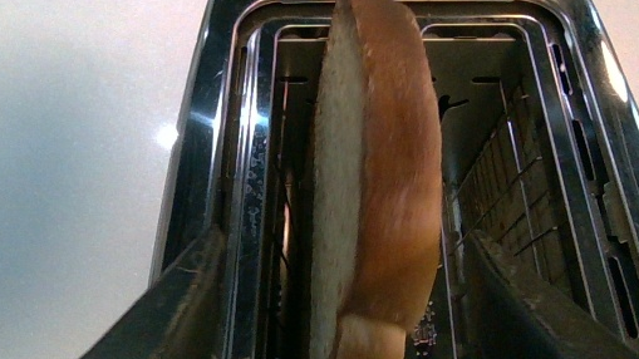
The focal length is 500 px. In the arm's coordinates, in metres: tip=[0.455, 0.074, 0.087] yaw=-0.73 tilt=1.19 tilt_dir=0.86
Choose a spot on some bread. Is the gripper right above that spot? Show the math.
Bread: at (377, 178)
Where the gripper would land: (340, 249)
Gap right in the image: about 0.008 m
Gap up in the image: about 0.012 m
Image right, in the arm's axes = (cos(yaw), sin(yaw)) = (cos(-0.73), sin(-0.73)) = (0.745, -0.667)
Image up, in the arm's axes = (-sin(yaw), cos(yaw)) = (0.667, 0.745)
Move = gap right * image right + gap up * image up = 0.008 * (0.745, -0.667) + 0.012 * (0.667, 0.745) = (0.014, 0.004) m
New position = tip + move = (0.455, 0.074) + (0.014, 0.004) = (0.469, 0.078) m
Length of the move = sqrt(0.014^2 + 0.004^2) = 0.015 m
Lined up (within 0.02 m)? 0.015 < 0.02, so yes
